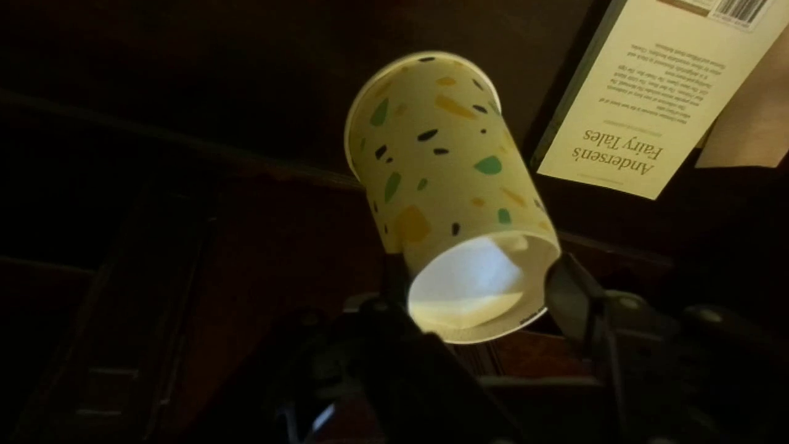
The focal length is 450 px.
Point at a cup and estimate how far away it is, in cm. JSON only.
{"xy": [436, 165], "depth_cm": 16.5}
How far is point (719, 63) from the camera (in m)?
0.348
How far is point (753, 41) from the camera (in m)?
0.341
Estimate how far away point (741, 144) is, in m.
0.432
